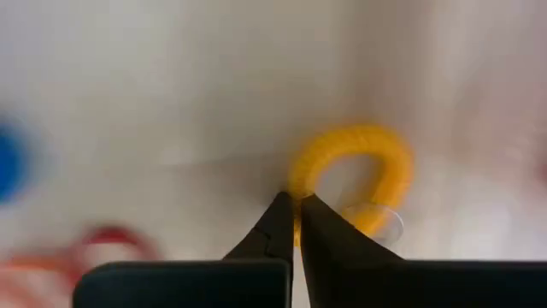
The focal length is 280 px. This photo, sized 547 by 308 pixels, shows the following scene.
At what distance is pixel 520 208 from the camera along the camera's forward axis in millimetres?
122

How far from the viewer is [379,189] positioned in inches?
4.16

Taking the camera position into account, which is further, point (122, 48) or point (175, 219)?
point (175, 219)

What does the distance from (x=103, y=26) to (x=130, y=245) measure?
2.96 inches

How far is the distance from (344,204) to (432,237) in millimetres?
48

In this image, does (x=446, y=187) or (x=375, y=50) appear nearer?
(x=375, y=50)

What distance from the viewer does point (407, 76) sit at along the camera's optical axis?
0.300ft

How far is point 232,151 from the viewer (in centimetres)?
9.4

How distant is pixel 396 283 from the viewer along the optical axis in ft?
0.14

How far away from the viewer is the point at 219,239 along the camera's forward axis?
0.11 metres

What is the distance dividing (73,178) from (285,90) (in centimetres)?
7.6

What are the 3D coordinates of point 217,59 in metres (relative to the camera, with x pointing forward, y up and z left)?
(0.082, 0.028, 0.016)

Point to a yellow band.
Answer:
(355, 179)

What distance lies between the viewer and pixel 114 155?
0.295 feet

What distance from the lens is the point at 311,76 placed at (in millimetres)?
88

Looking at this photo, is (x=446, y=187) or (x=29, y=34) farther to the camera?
(x=446, y=187)

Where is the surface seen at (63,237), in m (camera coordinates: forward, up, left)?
(0.099, -0.030, 0.075)

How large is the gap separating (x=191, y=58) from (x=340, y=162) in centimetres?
6.1
